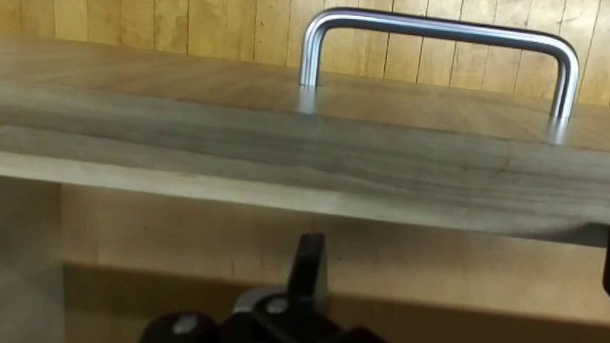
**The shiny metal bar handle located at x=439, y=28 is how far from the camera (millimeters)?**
222

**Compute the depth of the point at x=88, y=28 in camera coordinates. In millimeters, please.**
977

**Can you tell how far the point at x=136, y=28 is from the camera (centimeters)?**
96.6

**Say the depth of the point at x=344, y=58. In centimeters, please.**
93.1

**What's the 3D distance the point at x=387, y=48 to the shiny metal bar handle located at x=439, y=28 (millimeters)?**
715

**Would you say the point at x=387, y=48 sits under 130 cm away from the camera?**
yes

